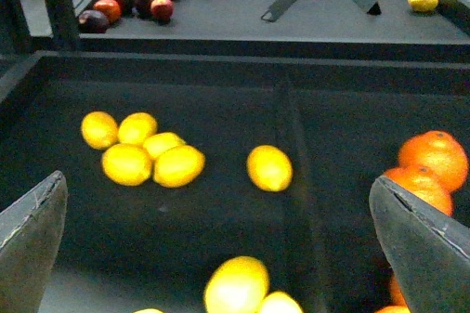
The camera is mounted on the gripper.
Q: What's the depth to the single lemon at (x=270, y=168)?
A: 590 millimeters
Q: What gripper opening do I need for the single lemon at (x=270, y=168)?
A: 75 millimeters
